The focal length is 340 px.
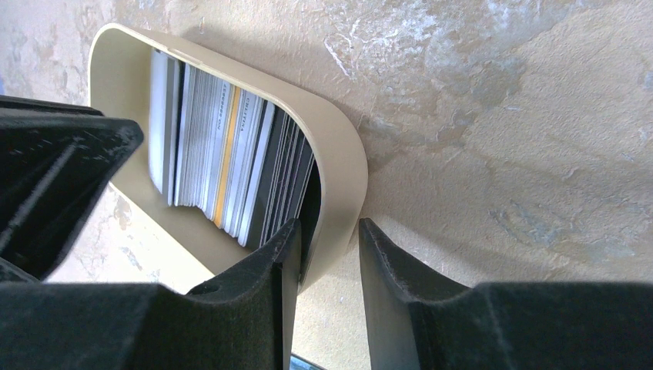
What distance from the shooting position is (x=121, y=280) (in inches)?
13.86

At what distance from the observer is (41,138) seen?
0.117m

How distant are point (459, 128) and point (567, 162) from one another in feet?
0.128

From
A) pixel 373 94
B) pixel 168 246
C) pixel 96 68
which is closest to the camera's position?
pixel 373 94

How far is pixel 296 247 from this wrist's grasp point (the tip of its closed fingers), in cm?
3.1

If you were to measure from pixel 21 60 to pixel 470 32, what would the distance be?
494mm

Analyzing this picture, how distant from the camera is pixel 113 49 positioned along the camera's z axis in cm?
19.9

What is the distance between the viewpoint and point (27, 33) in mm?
354

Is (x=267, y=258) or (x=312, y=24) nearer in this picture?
(x=267, y=258)

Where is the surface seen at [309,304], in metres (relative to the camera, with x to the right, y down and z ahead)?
(-0.014, 0.069, 0.202)

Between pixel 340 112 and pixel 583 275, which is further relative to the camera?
pixel 340 112

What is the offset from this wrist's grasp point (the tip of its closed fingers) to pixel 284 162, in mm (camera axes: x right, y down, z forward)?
(-22, -29, 11)

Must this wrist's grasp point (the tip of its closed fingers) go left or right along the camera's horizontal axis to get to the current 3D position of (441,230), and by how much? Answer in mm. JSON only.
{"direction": "right", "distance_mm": 49}

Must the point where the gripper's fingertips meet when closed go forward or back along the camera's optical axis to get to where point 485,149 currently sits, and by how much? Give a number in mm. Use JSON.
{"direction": "back", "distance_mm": 20}

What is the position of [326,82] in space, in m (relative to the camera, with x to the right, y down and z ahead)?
(-0.003, -0.053, 0.164)

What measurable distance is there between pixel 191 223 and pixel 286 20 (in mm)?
127

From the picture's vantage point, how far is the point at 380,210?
16.1 centimetres

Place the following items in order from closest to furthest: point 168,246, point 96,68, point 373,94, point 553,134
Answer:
point 553,134, point 373,94, point 96,68, point 168,246

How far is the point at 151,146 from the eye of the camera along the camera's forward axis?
21.8cm

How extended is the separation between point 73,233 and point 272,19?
0.135 m

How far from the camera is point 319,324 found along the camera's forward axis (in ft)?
0.658

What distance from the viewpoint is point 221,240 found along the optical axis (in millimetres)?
196

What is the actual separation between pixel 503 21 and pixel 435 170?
0.196 feet

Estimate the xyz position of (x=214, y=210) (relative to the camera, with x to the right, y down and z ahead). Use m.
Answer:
(-0.071, 0.012, 0.200)

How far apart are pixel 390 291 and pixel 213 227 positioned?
0.158m

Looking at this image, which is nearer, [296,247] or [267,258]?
[267,258]

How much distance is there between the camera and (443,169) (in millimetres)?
141
